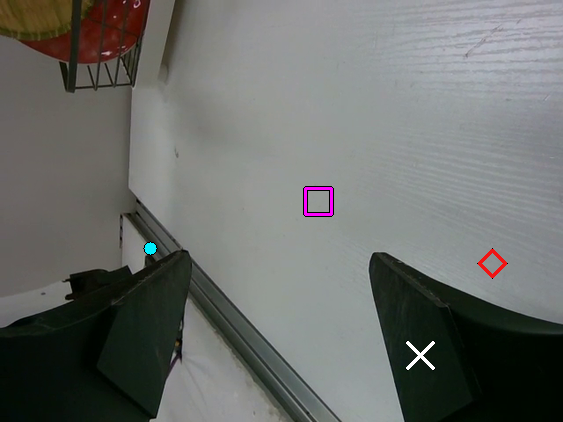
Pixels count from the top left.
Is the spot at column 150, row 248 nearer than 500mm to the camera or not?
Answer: No
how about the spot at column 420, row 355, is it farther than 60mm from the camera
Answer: Yes
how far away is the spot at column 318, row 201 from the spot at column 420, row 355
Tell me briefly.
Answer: Approximately 208mm.
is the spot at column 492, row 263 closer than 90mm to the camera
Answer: No
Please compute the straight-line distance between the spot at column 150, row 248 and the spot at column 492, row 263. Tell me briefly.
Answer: Around 612mm, point to point.
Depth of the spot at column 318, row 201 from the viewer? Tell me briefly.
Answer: Looks like 296mm.
